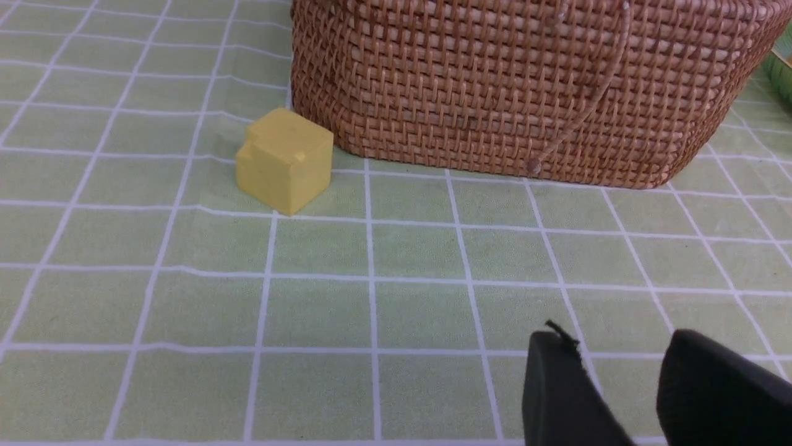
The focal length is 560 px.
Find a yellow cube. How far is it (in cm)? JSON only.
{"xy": [284, 155], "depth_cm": 26.4}
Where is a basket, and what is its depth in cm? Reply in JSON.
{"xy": [559, 90], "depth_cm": 29.3}
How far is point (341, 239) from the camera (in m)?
0.28
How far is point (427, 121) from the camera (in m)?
0.31
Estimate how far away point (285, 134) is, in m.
0.27
